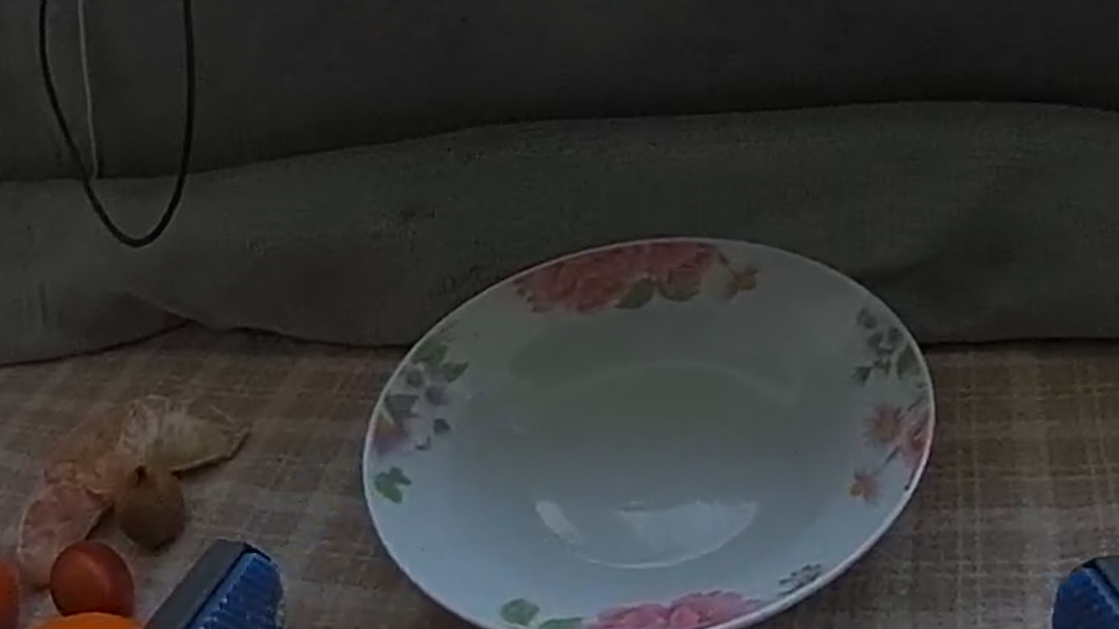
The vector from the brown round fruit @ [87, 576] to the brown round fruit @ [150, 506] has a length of 3.9 centimetres.
